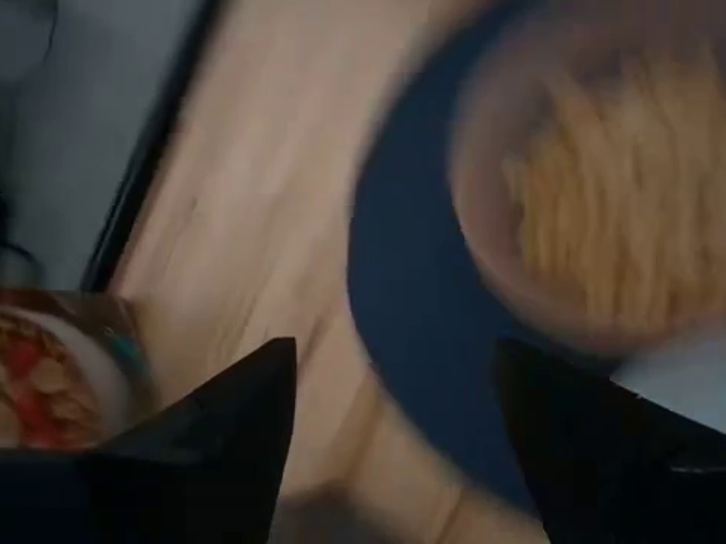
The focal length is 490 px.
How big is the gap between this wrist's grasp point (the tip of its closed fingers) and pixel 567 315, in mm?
168

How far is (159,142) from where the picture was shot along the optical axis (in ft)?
1.561

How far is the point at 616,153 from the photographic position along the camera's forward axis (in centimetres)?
24.9

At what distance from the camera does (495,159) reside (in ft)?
0.897

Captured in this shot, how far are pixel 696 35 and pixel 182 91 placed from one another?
0.415 metres

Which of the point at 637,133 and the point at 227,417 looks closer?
the point at 227,417

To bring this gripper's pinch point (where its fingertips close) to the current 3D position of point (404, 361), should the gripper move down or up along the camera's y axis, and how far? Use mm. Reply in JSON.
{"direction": "down", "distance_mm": 41}

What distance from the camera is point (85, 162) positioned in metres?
0.497

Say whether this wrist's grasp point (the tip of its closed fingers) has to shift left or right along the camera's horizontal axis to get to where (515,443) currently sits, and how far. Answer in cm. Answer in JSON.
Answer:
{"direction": "right", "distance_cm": 2.1}

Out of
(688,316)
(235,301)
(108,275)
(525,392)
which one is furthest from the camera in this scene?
(108,275)

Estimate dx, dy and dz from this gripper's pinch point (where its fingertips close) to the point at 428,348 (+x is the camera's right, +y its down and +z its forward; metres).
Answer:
(0.034, 0.031, 0.216)

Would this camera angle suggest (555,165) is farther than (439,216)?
No

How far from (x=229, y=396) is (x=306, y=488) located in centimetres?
31.3

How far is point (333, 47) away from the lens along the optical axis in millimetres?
396

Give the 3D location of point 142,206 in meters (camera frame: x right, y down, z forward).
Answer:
(-0.216, -0.064, 0.476)

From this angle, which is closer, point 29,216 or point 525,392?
point 525,392

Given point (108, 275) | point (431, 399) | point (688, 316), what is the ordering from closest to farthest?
1. point (688, 316)
2. point (431, 399)
3. point (108, 275)

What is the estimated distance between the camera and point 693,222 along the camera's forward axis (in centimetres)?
23.2

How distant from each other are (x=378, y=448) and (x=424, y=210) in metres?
0.166

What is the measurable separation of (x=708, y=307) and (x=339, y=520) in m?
0.251

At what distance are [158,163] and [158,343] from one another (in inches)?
6.84

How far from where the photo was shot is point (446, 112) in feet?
1.116

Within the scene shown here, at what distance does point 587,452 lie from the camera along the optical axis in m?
0.072

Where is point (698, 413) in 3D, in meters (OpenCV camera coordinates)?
(0.173, 0.073, 0.251)

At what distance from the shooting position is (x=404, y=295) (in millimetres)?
337

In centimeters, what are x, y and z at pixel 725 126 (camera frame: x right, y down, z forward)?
(17.4, -7.0, 23.5)

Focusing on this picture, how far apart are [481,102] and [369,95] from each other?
13.6 cm
